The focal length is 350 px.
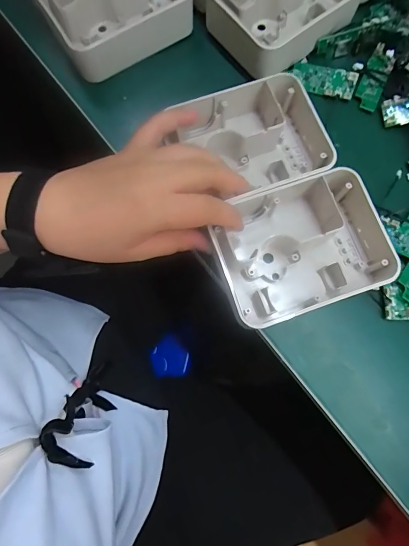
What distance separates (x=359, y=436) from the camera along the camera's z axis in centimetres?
26.7

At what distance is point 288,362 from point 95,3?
1.200 ft

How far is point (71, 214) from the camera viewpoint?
0.238 m

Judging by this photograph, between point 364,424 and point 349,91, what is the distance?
11.68 inches

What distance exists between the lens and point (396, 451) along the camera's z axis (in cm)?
27.1

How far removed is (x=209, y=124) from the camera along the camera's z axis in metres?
0.315

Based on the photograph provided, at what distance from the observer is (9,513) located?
0.599ft

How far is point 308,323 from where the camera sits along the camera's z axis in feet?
0.933

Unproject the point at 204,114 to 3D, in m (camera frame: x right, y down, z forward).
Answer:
(0.000, -0.139, 0.303)

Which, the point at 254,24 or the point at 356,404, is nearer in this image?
the point at 356,404

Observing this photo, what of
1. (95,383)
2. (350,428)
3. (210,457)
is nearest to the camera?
(350,428)

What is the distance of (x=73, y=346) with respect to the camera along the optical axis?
0.342 metres

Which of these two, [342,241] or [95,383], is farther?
[95,383]

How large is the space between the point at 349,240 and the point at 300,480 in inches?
13.07

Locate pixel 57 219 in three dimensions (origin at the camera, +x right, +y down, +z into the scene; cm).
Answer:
(-10.1, -3.7, 23.9)

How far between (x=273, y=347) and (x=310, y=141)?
183 millimetres

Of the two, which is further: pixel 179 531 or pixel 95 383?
pixel 179 531

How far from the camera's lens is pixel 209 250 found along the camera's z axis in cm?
27.9

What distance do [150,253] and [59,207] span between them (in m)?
0.072

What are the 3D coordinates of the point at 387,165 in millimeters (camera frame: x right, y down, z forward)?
(168, -98, 317)

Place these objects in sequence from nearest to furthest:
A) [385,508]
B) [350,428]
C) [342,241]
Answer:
[350,428], [342,241], [385,508]

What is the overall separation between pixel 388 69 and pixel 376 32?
1.51 inches

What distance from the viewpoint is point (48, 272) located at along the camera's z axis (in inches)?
11.94
